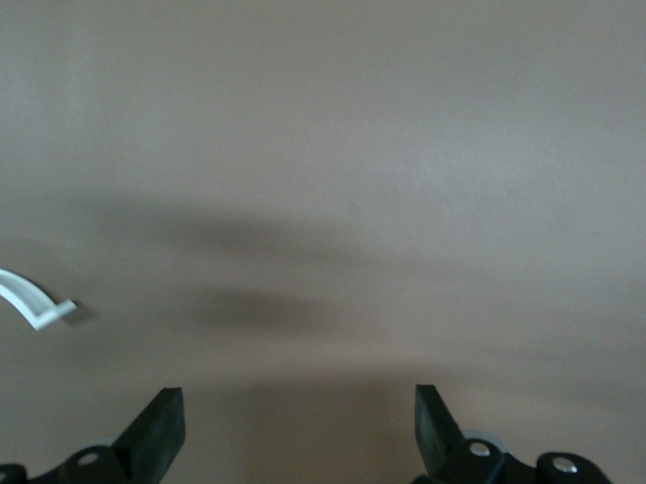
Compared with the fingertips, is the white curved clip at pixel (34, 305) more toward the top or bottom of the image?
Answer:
top
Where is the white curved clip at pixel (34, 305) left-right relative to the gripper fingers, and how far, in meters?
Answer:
0.243 meters left
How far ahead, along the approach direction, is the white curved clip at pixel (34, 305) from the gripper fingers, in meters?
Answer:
0.172 meters
